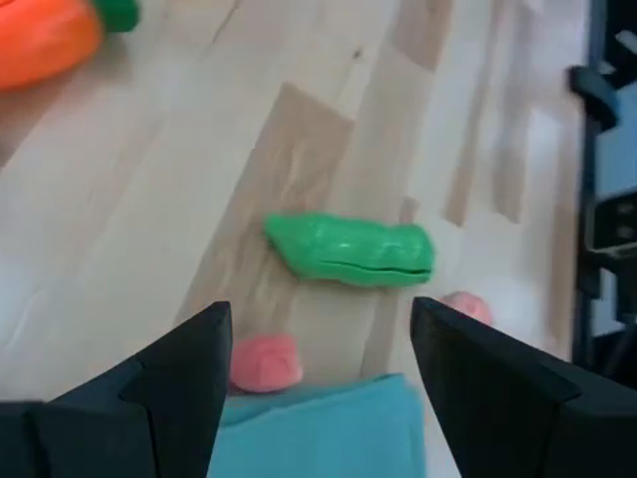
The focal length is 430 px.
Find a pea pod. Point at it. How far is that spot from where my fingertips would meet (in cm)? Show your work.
Where the fingertips would meet: pixel (320, 318), depth ≈ 11.0 cm
Pea pod: pixel (352, 250), depth ≈ 19.4 cm
Ahead = object depth - fingertip depth = 19.4 - 11.0 = 8.4 cm
Right of the fingertips ≈ 2.2 cm
Down from the fingertips ≈ -1.6 cm
Straight-line distance = √(ahead² + right² + down²) = √(8.4² + 2.2² + (-1.6)²) = 8.8 cm
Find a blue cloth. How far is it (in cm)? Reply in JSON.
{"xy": [336, 425], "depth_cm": 17.6}
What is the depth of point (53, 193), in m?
0.175
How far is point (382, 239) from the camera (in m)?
0.201
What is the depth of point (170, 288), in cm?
18.2
